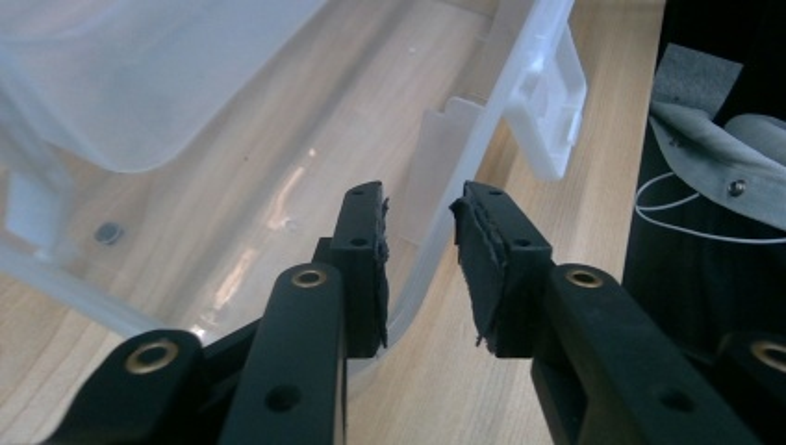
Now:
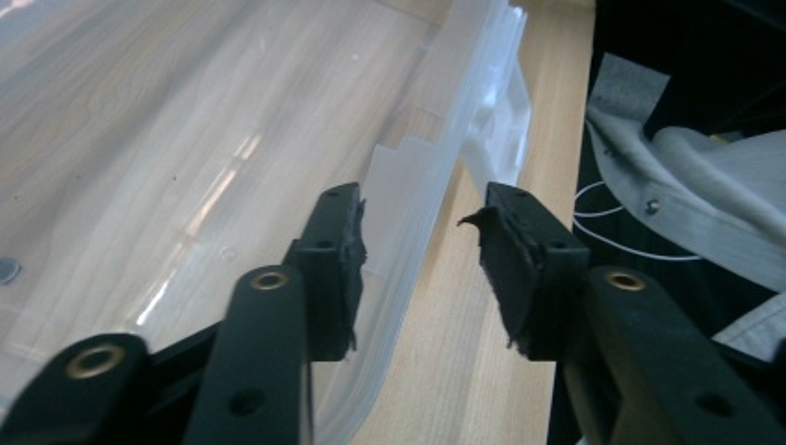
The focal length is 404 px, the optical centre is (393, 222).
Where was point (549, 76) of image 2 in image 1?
[611, 63]
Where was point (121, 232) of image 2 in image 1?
[201, 205]
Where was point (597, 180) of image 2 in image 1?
[664, 172]
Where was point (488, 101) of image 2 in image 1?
[535, 67]
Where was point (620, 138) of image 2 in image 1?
[689, 123]
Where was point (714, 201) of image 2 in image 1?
out of view
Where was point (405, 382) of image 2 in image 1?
[452, 353]
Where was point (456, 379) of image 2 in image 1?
hidden
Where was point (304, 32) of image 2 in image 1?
[365, 29]
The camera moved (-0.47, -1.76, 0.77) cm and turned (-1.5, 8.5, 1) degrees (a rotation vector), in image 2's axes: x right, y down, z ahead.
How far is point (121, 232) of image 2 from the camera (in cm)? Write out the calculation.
Match in image 1: (201, 205)
Lens distortion: small
With the camera's turn undone = (201, 205) rotated by (1.5, -8.5, -1) degrees = (121, 197)
Disparity in y = 197 − 232 = -35 px
Pixels from centre = 197 − 222 = -25 px
Depth = (focal length × move down − pixels from centre × move ahead) / disparity = (404 × (-1.76) − (-25) × 0.77) / (-35) = (-711.04 − (-19.25)) / (-35) = -691.79 / (-35) = 19.8 cm
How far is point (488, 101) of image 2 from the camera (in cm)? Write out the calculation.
Match in image 1: (535, 67)
Lens distortion: small
With the camera's turn undone = (535, 67) rotated by (1.5, -8.5, -1) degrees = (469, 59)
Disparity in y = 59 − 101 = -42 px
Pixels from centre = 59 − 222 = -163 px
Depth = (focal length × move down − pixels from centre × move ahead) / disparity = (404 × (-1.76) − (-163) × 0.77) / (-42) = (-711.04 − (-125.51)) / (-42) = -585.53 / (-42) = 13.9 cm
